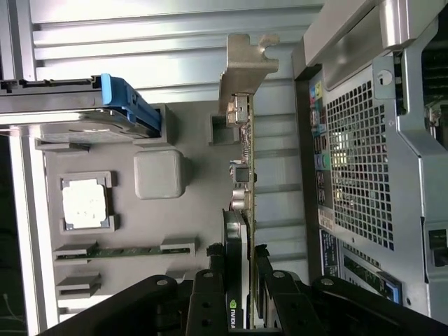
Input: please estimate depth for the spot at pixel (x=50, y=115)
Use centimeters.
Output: 15.3 centimeters
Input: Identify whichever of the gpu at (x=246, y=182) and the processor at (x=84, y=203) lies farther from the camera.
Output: The processor
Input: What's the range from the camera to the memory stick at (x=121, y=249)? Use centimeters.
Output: 29.7 centimeters
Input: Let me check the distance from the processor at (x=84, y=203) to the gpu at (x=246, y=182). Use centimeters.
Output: 20.7 centimeters
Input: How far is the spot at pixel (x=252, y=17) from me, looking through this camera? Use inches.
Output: 12.0 inches
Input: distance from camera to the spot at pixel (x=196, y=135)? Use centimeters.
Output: 30.3 centimeters
